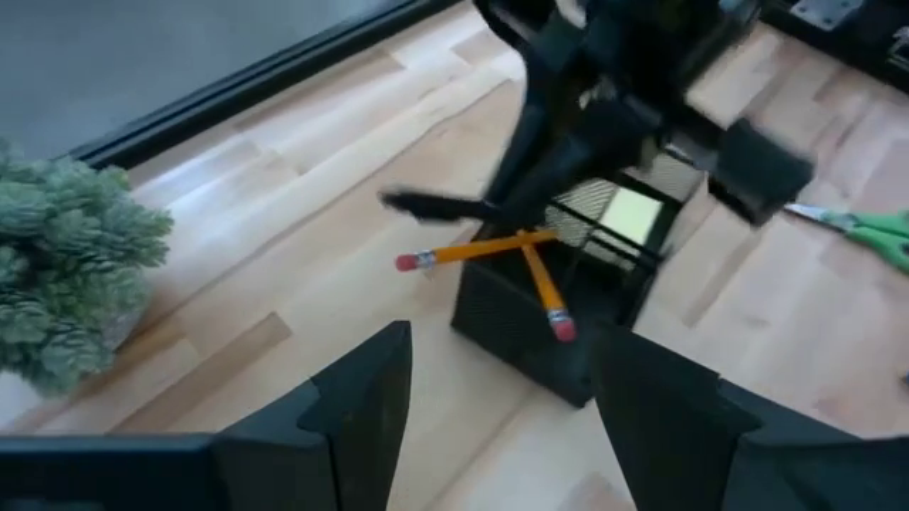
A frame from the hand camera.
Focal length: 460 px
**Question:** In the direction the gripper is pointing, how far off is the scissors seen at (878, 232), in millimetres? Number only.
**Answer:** 276

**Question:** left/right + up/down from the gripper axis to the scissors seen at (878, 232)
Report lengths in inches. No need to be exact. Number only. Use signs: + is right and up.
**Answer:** [14, -2]

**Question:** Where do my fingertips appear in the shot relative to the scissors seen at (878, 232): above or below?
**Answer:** below

